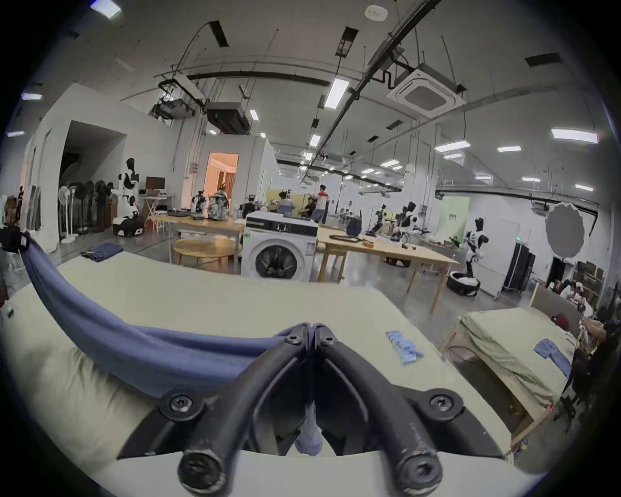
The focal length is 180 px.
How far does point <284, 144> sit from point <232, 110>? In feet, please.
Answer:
around 15.0ft
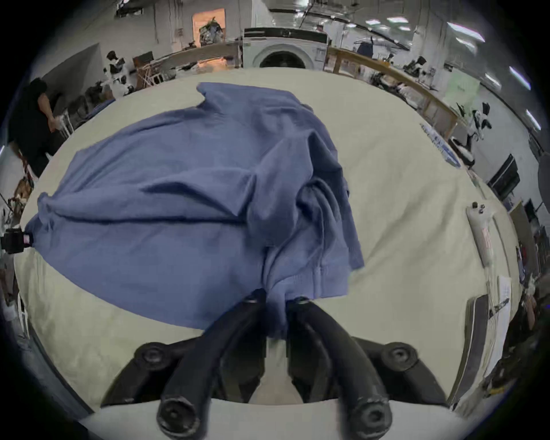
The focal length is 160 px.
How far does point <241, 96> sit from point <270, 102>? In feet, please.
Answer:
around 0.3ft
